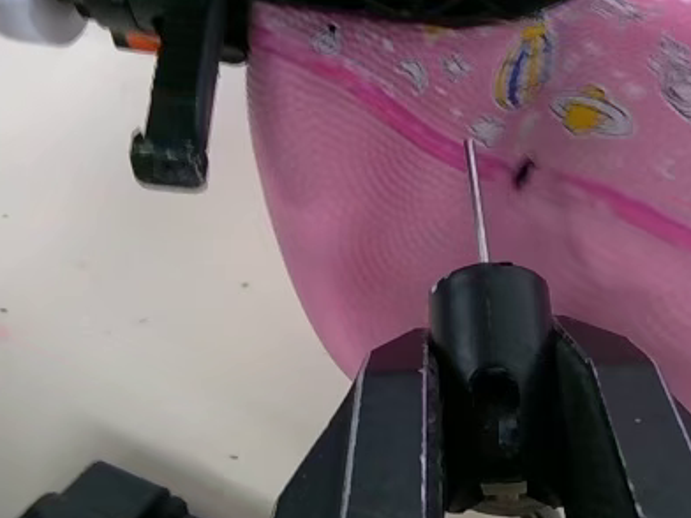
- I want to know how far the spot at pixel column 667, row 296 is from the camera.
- approx. 14.3 cm
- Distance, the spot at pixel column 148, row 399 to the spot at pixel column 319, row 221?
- approx. 11.1 cm
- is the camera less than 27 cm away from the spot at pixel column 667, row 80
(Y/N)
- Y
